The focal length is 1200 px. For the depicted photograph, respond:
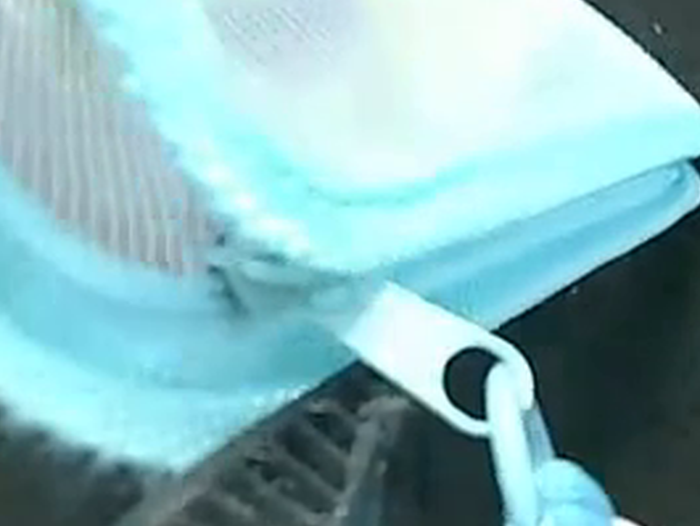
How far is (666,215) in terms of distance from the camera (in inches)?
9.61

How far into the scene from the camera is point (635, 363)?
0.227m

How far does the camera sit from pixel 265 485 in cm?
11.0

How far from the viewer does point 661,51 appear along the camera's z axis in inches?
10.73

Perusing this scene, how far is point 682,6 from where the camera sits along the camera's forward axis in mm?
282

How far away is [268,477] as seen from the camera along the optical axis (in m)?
0.111
